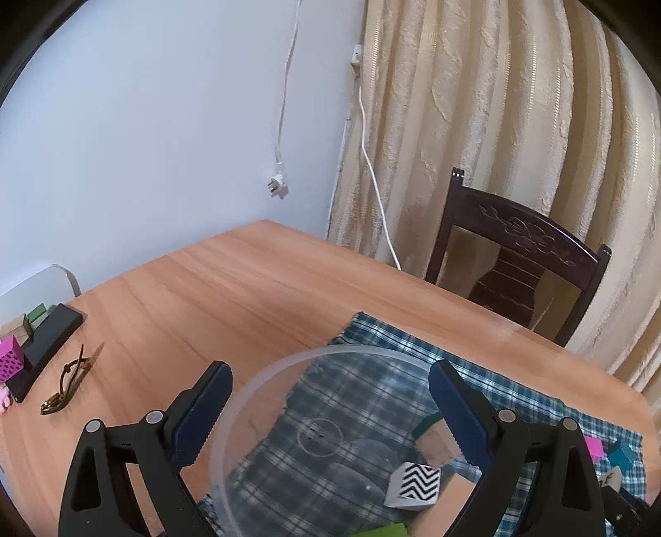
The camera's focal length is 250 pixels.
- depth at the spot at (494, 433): 2.3 inches
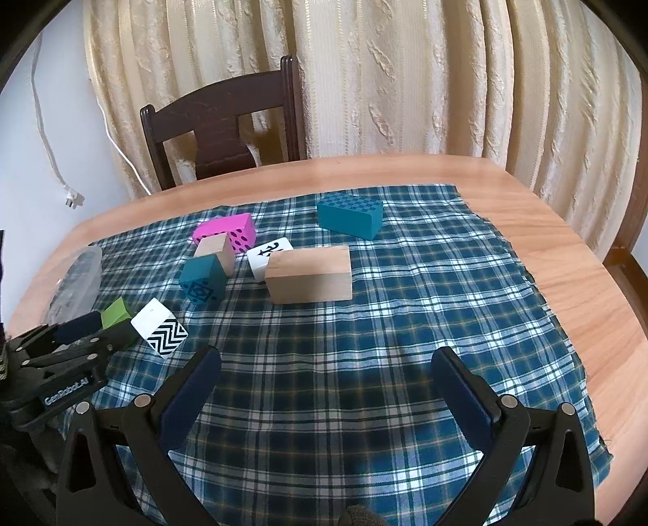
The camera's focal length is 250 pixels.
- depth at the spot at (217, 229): 8.8 inches
